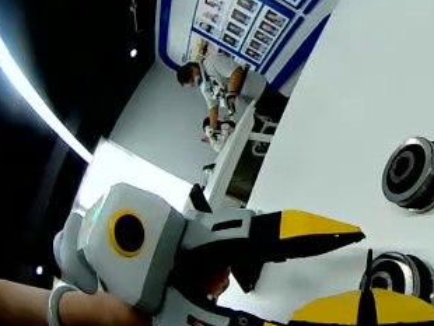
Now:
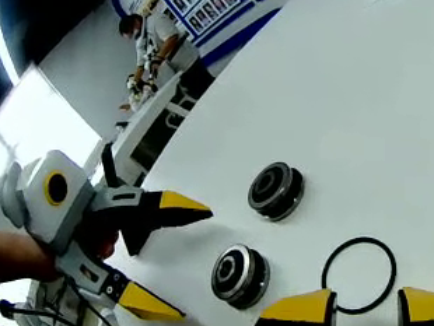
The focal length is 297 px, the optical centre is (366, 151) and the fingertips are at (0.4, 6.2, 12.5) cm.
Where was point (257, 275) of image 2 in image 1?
[424, 287]
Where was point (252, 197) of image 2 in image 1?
[389, 189]
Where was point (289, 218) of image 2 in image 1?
out of view
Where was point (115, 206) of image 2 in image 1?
[217, 240]
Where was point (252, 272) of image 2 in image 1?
[418, 284]
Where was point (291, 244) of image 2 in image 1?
out of view
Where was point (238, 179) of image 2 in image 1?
[363, 179]
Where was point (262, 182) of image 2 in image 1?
[398, 167]
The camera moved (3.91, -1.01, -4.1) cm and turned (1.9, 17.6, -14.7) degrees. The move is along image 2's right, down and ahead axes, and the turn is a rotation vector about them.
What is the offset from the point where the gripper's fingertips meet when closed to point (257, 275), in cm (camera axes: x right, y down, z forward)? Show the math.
Same point in image 1: (424, 287)
Lens distortion: too large to triangulate
Depth ~ 16.5 cm
Right of the camera ~ -6.8 cm
Down from the camera ~ 7.8 cm
Offset = (right, down, depth) - fingertips = (-6.8, 7.8, 16.5) - (0.4, 6.2, 12.5) = (-7.2, 1.6, 4.0) cm
Is that point where the fingertips would close? no
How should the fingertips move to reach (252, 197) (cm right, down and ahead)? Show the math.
Same point in image 1: (389, 189)
Lens distortion: too large to triangulate
Depth ~ 20.6 cm
Right of the camera ~ -8.4 cm
Down from the camera ~ 3.5 cm
Offset = (right, down, depth) - fingertips = (-8.4, 3.5, 20.6) - (0.4, 6.2, 12.5) = (-8.8, -2.7, 8.1) cm
Is that point where the fingertips would close? no
